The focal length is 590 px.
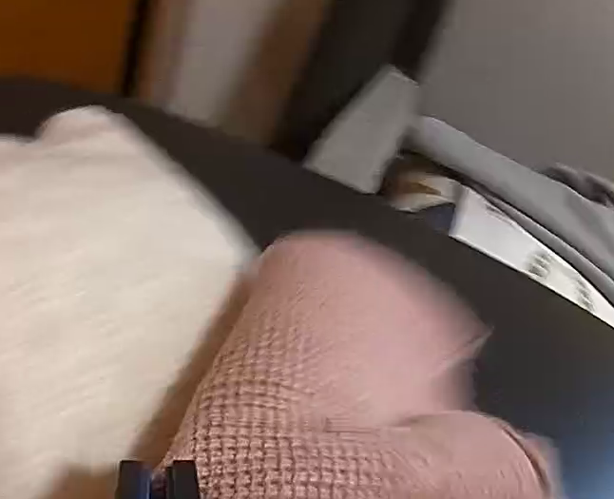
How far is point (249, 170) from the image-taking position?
1.441 ft

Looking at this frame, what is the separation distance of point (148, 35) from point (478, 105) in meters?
0.559

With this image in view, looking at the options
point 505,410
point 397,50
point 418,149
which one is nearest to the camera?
point 505,410

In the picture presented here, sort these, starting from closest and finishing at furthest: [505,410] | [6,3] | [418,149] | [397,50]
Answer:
[505,410] → [6,3] → [418,149] → [397,50]

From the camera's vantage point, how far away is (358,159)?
1.909 feet

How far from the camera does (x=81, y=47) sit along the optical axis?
839 millimetres

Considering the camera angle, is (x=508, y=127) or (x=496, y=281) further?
(x=508, y=127)

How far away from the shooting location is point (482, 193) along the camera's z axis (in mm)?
773

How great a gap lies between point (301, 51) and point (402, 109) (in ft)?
1.680

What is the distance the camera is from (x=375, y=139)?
64.1cm

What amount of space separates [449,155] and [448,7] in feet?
0.938

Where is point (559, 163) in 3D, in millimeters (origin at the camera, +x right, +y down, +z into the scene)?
(415, -144, 889)

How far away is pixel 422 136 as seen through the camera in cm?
80.2

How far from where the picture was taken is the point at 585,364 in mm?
387

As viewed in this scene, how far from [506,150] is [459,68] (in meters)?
0.146

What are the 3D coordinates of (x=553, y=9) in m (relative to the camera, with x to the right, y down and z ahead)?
(0.420, -0.390, 0.847)

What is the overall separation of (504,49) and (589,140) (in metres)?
0.193

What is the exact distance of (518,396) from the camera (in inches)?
12.91

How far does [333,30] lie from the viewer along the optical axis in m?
1.000

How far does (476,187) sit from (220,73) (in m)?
0.727

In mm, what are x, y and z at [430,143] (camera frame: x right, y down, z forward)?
(174, -146, 798)

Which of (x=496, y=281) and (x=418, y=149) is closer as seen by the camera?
(x=496, y=281)

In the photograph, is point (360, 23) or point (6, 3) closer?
point (6, 3)
